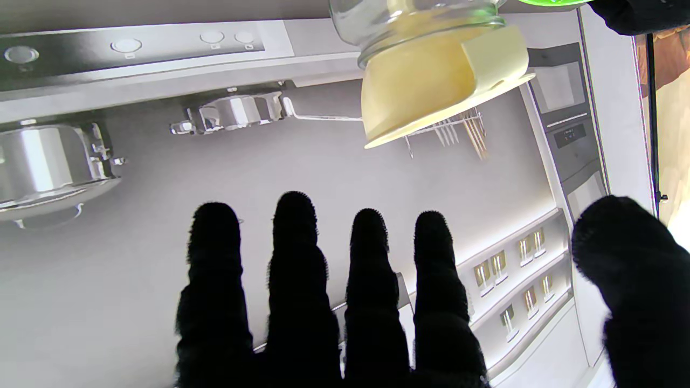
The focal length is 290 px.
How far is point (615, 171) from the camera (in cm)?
93.3
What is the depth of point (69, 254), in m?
0.326
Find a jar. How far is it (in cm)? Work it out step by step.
Location: (444, 58)
Opposite edges: (364, 70), (517, 30)
Size in pixels = sqrt((517 - 364)^2 + (70 - 30)^2) = 158 px
Physical size: about 8.4 cm
Depth = focal length * physical size / size in pixels = 290 * 8.4 / 158 = 15.4 cm
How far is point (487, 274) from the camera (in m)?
0.606
